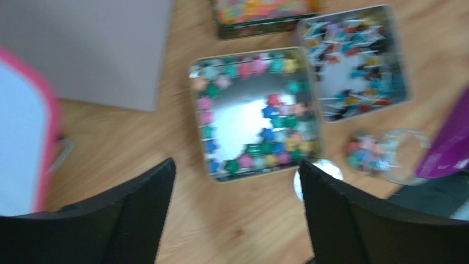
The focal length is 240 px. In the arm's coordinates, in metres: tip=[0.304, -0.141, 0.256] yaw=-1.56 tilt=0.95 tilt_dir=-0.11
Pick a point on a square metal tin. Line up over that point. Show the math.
Square metal tin: at (235, 128)
Going straight down, the gripper lands at: (211, 155)
Gap right in the image ≈ 0.038 m
Gap up in the image ≈ 0.044 m
Image right, in the arm's axes = (cos(yaw), sin(yaw)) = (cos(-1.56), sin(-1.56)) = (0.011, -1.000)
Image up, in the arm's axes = (-sin(yaw), cos(yaw)) = (1.000, 0.011)
Move = gap right × image right + gap up × image up = 0.038 × (0.011, -1.000) + 0.044 × (1.000, 0.011) = (0.044, -0.038) m
Goal = tip + move = (0.304, -0.141) + (0.044, -0.038) = (0.348, -0.179) m
Distance to move = √(0.044² + (-0.038)²) = 0.058 m
Lined up before the move (within 0.02 m)? 0.058 ≥ 0.02, so no
